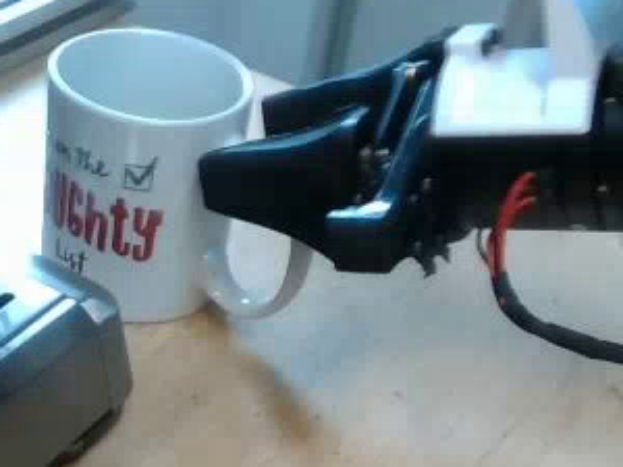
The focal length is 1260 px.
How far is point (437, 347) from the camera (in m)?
0.538
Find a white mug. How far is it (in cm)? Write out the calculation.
Location: (156, 248)
Endpoints: (176, 34), (176, 318)
Size in pixels = 318 − 34 = 284 px
Actual size ≈ 11.8 cm
Depth = focal length × actual size ÷ size in pixels = 1260 × 11.8 ÷ 284 = 52.4 cm
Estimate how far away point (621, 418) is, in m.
0.512
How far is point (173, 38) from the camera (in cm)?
52.7
